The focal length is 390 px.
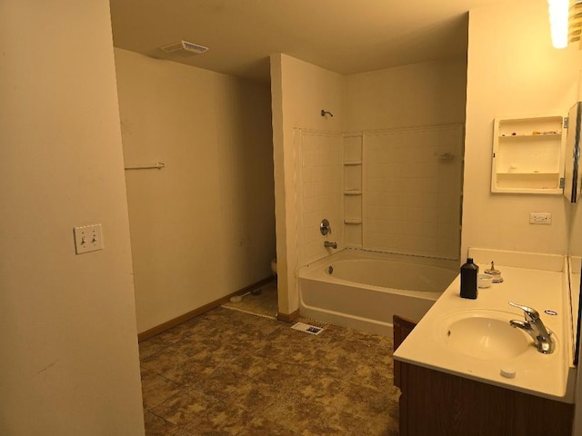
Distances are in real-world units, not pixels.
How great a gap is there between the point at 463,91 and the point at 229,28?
224 cm

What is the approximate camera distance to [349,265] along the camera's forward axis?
165 inches

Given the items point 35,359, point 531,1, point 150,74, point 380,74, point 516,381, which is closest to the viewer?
point 516,381

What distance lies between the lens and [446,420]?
4.57 ft

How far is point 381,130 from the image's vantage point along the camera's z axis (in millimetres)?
4113

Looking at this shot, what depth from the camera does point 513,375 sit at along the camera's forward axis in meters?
1.27

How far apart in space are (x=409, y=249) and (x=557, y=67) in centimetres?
220

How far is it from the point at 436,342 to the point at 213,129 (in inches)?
122

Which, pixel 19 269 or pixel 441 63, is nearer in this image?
pixel 19 269

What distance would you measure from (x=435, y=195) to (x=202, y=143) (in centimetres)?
237

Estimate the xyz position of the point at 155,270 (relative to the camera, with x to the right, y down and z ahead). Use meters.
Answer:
(-1.19, 0.46, 3.42)

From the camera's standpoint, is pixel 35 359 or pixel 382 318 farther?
pixel 382 318

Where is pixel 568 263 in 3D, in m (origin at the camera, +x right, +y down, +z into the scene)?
(1.56, 0.26, 2.18)

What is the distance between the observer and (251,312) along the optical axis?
12.8ft

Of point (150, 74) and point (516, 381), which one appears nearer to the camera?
point (516, 381)

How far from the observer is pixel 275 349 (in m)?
3.10

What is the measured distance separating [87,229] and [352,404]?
1792 millimetres

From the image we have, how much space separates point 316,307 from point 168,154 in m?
1.95

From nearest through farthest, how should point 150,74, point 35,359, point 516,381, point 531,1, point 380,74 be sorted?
1. point 516,381
2. point 35,359
3. point 531,1
4. point 150,74
5. point 380,74

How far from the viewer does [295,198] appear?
3.60 metres

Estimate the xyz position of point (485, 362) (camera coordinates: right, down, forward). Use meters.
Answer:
(0.68, 0.51, 1.36)

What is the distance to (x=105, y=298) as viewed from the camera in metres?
1.72

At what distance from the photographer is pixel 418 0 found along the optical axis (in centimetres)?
235
